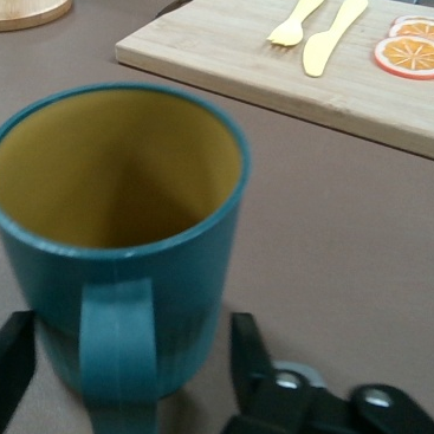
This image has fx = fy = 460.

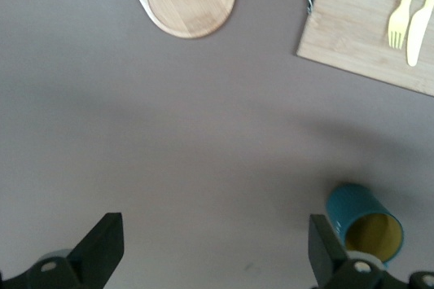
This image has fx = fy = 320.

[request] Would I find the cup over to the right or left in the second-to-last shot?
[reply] Left.
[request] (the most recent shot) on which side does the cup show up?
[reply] Right.
